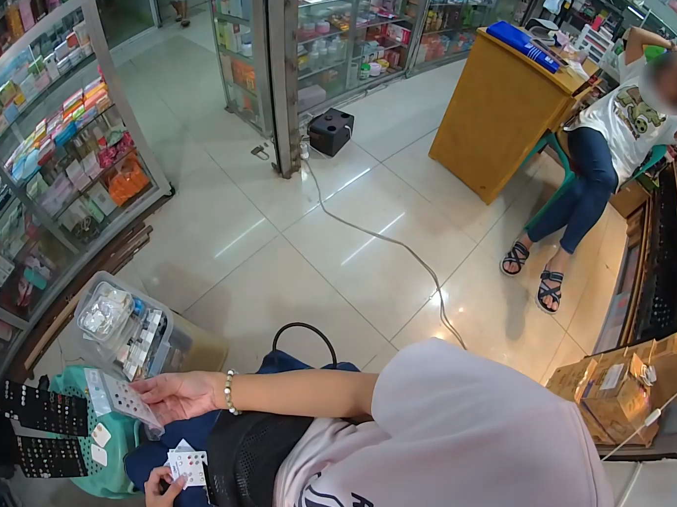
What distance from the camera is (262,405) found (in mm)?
344

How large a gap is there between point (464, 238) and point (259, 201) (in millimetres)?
917

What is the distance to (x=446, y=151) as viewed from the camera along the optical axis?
134.3 cm

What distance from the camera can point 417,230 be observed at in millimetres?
1238

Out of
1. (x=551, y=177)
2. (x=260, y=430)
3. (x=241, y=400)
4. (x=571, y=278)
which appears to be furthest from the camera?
(x=551, y=177)

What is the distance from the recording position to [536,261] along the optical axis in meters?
1.20

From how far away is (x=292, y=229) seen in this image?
48.58 inches

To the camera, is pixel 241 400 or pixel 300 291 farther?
pixel 300 291

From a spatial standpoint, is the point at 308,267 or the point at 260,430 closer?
the point at 260,430

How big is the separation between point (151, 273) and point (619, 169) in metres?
1.97

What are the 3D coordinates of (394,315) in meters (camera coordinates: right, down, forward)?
(0.197, 0.221, 1.053)

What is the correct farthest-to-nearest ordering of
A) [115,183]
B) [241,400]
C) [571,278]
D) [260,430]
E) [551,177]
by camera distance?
[551,177] → [571,278] → [115,183] → [241,400] → [260,430]

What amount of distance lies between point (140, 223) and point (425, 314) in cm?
131.6

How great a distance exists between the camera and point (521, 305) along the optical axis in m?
1.11

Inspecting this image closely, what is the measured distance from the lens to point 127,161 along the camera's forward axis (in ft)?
3.75

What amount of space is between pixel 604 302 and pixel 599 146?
878mm

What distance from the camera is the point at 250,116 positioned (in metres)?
1.46

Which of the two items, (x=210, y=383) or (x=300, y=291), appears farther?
(x=300, y=291)

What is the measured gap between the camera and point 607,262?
1.22 meters

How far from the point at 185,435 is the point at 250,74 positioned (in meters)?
1.38

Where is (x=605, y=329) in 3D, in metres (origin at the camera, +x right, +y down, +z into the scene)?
(1.279, 0.361, 0.999)

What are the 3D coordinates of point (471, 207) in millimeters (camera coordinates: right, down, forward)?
(617, -220, 1307)

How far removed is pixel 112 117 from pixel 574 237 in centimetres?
197.6
